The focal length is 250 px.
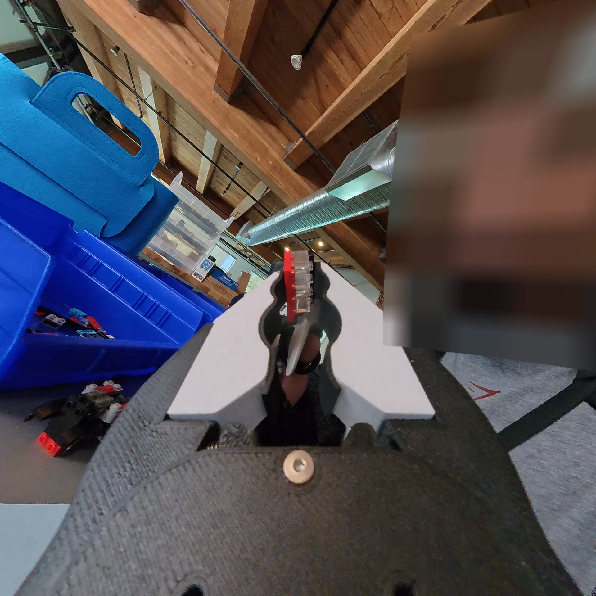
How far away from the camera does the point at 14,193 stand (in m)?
0.325

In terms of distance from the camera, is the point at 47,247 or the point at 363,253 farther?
the point at 363,253

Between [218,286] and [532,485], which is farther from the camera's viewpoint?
[218,286]

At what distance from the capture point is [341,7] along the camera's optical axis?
2092mm

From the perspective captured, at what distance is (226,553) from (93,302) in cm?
42.7

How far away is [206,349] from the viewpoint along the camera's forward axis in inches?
3.27

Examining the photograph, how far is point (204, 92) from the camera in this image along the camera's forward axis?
3344 mm

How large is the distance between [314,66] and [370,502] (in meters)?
3.604

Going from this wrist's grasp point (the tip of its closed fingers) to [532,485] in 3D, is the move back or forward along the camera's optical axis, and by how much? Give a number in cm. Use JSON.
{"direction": "forward", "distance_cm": 6.4}

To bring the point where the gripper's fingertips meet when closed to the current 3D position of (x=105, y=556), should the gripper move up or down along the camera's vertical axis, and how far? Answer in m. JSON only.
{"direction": "down", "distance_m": 0.057}

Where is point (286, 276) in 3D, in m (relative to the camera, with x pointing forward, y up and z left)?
(0.135, 0.012, 0.006)

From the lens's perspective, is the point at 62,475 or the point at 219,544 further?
the point at 62,475

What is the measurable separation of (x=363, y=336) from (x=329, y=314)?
19mm

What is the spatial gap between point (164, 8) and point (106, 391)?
190.66 inches

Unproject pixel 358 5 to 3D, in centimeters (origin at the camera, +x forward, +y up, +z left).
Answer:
(202.2, 236.3, -49.3)

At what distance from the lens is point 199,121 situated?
3582 millimetres

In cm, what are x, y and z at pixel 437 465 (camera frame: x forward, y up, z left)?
(5.4, -3.6, -3.0)

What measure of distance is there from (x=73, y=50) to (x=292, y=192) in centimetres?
483.4

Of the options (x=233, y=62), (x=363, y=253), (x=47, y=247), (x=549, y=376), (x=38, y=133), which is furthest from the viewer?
(x=363, y=253)

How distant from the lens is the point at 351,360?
78 mm

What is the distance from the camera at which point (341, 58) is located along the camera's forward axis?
243.5 centimetres

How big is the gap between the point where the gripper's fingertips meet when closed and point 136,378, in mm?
267

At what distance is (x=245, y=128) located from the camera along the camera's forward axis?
3603 mm

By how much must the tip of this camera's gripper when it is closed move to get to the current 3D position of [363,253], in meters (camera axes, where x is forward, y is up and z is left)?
(4.511, 0.809, -1.224)

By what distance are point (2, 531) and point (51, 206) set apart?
0.513 metres

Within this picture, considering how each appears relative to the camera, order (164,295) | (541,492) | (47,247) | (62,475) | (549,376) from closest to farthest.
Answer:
(62,475) → (541,492) → (549,376) → (164,295) → (47,247)

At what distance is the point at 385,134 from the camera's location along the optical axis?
6.766 feet
